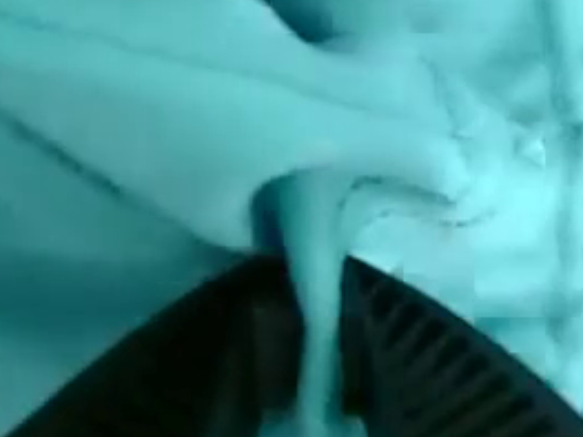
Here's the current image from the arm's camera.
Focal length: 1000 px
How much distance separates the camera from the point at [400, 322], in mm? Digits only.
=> 120
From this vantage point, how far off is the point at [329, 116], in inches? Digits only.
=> 4.8
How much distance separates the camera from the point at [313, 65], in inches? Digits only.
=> 4.7
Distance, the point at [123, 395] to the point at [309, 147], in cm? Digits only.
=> 3.7
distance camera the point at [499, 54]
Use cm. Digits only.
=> 12.3
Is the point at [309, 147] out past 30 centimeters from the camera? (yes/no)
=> No.
